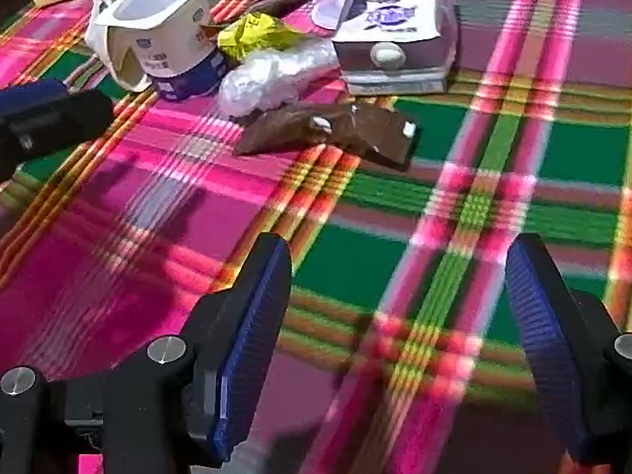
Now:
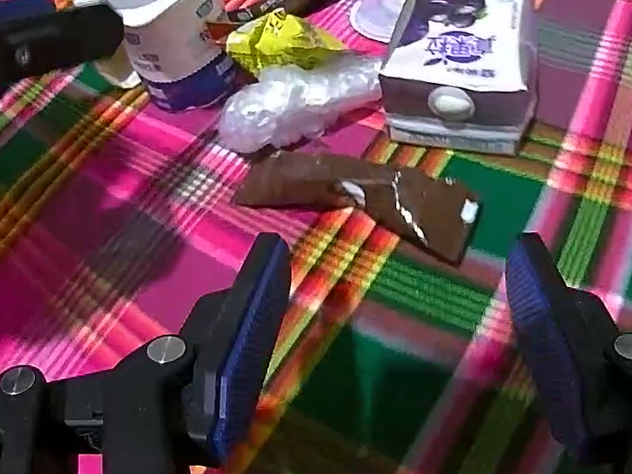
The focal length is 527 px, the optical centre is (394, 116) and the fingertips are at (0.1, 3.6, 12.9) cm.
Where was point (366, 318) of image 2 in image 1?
[340, 214]
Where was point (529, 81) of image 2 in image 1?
[444, 32]
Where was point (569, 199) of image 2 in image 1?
[488, 117]
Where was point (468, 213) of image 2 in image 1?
[408, 130]
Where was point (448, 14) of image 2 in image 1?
out of view
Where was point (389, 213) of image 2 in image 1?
[350, 139]
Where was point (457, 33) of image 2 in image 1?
[388, 7]
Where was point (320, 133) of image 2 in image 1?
[296, 98]
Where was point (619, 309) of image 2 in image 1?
[534, 185]
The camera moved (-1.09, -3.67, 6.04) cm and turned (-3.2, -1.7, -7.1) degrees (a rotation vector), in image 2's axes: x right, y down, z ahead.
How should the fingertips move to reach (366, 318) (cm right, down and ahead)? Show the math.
Match in image 1: (340, 214)
Lens distortion: small
Corrected for the turn = (340, 214) rotated by (3.2, 1.7, 7.1) degrees = (346, 177)
Shift in y = 177 − 318 = -141 px
Pixels from centre = 177 − 116 = 61 px
Depth = (focal length × move down − pixels from centre × move ahead) / shift = (527 × (-3.67) − 61 × 6.04) / (-141) = (-1934.09 − 368.44) / (-141) = -2302.53 / (-141) = 16.3 cm
Right of the camera ≈ -0.9 cm
Down from the camera ≈ 6.6 cm
From the fingertips = (right, down, depth) − fingertips = (-0.9, 6.6, 16.3) − (0.1, 3.6, 12.9) = (-1.0, 3.0, 3.4) cm
Between the fingers? no
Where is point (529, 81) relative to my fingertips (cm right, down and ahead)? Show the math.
Match in image 1: (444, 32)
Lens distortion: small
Corrected for the turn = (444, 32) rotated by (3.2, 1.7, 7.1) degrees = (472, 9)
Shift in y = 9 − 81 = -72 px
Pixels from centre = 9 − 116 = -107 px
Depth = (focal length × move down − pixels from centre × move ahead) / shift = (527 × (-3.67) − (-107) × 6.04) / (-72) = (-1934.09 − (-646.28)) / (-72) = -1287.81 / (-72) = 17.9 cm
Right of the camera = (x − centre x) × depth / focal length = (529 − 394) × 17.9 / 527 = 4.6 cm
Down from the camera = (y − centre y) × depth / focal length = (81 − 116) × 17.9 / 527 = -1.2 cm
From the fingertips = (right, down, depth) − fingertips = (4.6, -1.2, 17.9) − (0.1, 3.6, 12.9) = (4.5, -4.8, 5.0) cm
Between the fingers? no
